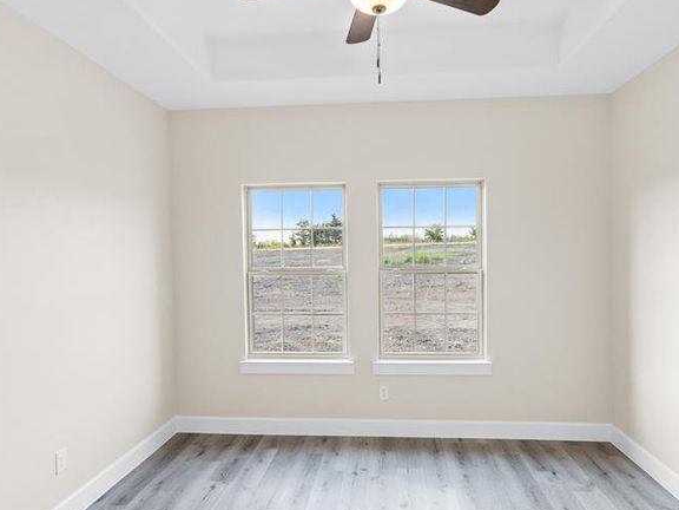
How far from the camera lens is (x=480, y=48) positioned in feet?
10.7

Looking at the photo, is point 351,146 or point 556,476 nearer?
point 556,476

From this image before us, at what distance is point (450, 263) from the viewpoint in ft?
13.0

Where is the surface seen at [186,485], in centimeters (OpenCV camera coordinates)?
(-98, 148, 310)

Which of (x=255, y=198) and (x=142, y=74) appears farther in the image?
(x=255, y=198)

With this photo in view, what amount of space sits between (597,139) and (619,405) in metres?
2.01

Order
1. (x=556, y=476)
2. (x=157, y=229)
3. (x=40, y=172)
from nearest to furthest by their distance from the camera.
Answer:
(x=40, y=172), (x=556, y=476), (x=157, y=229)

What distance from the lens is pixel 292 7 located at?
3013mm

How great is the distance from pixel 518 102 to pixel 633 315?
5.88ft

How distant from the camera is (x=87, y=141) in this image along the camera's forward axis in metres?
2.97

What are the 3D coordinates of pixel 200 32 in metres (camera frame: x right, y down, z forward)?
(-0.91, -1.46, 3.26)

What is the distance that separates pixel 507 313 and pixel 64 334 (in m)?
3.05

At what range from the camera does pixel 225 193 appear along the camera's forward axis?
403cm

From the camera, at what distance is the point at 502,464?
3.32m

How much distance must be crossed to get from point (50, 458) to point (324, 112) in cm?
297

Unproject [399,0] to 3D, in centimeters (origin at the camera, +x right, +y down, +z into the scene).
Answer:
(24, -102, 198)

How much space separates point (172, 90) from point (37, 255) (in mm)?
1628

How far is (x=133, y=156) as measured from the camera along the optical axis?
3501mm

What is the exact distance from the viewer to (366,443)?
12.3 feet

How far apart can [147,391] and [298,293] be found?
54.1 inches

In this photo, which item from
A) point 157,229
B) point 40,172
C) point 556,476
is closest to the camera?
point 40,172

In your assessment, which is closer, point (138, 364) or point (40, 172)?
point (40, 172)

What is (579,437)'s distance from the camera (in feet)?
12.2
